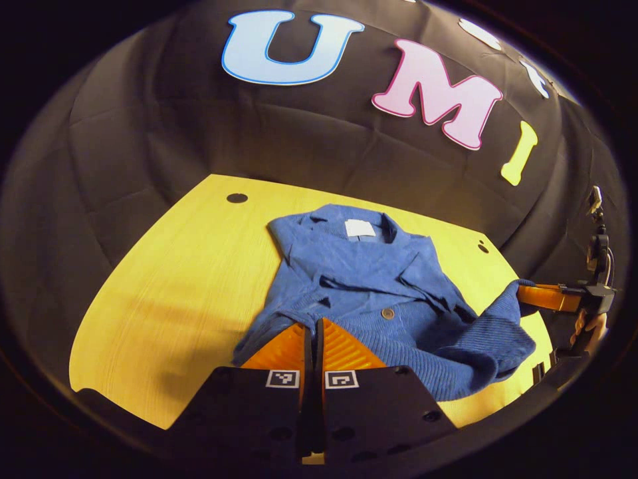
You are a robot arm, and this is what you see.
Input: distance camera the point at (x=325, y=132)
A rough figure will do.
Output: about 0.48 m
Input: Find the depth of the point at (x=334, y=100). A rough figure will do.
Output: about 0.41 m
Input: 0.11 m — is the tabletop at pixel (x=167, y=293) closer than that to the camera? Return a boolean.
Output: false
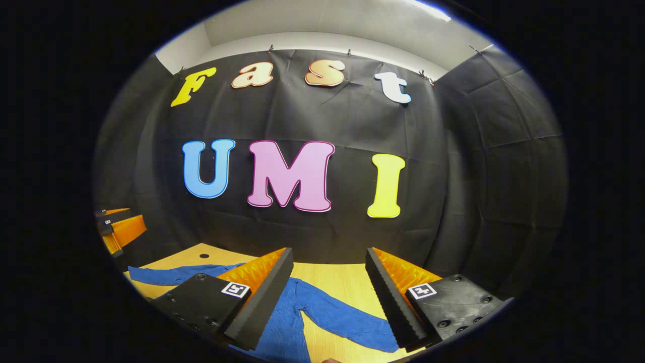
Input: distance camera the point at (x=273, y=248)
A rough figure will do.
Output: about 0.68 m
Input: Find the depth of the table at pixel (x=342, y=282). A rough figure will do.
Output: about 0.53 m
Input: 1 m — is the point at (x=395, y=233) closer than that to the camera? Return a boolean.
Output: true
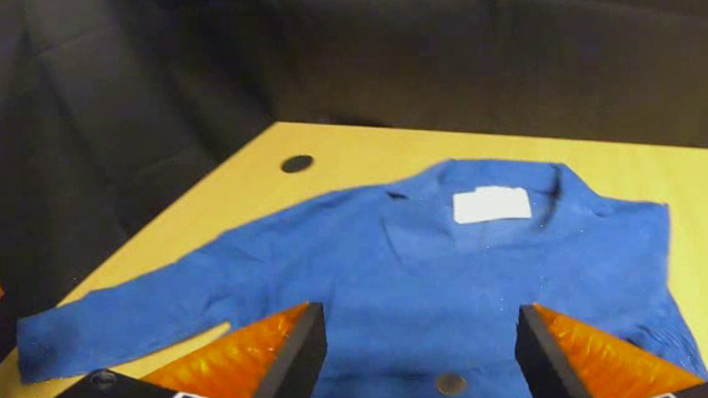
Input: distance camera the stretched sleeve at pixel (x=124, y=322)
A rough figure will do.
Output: about 0.37 m
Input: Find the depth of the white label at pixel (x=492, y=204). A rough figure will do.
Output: about 0.43 m
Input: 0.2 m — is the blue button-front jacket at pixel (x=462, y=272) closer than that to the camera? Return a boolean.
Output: false
